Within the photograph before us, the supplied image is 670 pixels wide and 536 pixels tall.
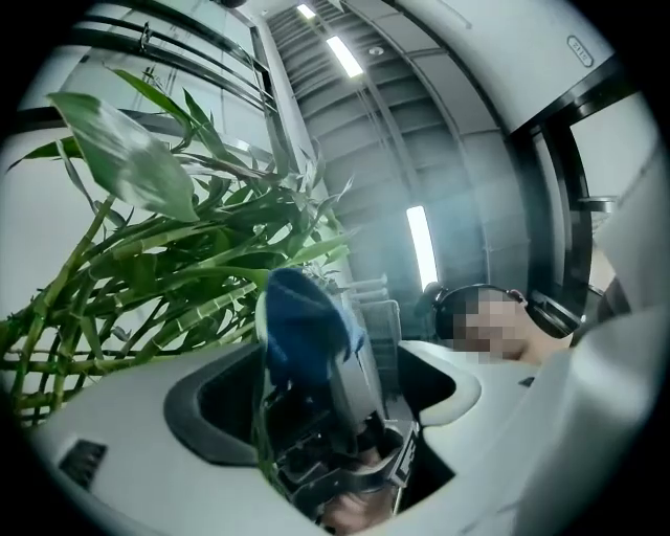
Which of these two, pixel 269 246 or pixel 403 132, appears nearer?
pixel 269 246

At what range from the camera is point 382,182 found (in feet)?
6.278

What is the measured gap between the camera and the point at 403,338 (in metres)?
2.315

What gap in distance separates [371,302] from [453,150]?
2.283 meters

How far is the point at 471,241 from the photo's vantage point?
1659 mm

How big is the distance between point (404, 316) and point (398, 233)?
124.9cm

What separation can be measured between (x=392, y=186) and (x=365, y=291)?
4.669 feet

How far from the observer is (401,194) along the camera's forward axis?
186.9 centimetres

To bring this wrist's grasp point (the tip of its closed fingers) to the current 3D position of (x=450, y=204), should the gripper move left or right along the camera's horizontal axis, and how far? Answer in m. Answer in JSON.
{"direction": "right", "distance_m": 1.481}

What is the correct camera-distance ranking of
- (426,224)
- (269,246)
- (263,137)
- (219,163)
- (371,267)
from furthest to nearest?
(371,267), (426,224), (263,137), (269,246), (219,163)

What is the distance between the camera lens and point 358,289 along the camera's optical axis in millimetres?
1990

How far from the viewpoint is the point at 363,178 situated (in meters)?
1.986

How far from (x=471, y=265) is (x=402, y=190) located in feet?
4.515

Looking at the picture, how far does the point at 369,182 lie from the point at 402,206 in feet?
1.836

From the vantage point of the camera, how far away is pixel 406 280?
6.936 ft

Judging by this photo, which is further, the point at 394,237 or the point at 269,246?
the point at 394,237

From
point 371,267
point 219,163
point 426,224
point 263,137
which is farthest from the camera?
point 371,267

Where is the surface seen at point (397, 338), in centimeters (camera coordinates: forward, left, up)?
(196.6, -87.1, -98.7)

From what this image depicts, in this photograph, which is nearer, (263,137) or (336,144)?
(263,137)

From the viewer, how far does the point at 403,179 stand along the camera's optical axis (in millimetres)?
1805

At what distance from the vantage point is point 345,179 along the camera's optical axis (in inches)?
81.74

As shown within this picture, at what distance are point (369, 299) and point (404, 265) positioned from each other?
27.65 inches

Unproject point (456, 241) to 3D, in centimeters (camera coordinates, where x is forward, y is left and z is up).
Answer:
(174.1, -160.8, 33.4)

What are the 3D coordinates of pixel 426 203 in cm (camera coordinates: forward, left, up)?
(178.2, -119.6, 81.6)

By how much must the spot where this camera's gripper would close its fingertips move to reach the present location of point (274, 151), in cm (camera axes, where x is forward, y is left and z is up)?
(11.4, 10.8, 25.0)

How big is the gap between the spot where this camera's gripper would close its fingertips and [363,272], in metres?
2.264
